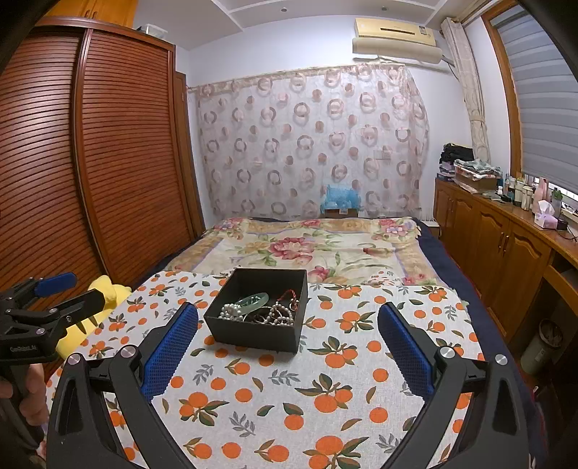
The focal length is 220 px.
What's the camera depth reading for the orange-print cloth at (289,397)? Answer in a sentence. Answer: It's roughly 22 cm from the lens.
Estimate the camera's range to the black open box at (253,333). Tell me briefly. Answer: Looks like 28 cm.
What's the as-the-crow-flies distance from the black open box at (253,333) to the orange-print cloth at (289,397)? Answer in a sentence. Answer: My estimate is 10 cm.
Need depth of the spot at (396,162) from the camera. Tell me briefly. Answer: 182 cm from the camera.
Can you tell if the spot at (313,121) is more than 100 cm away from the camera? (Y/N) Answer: Y
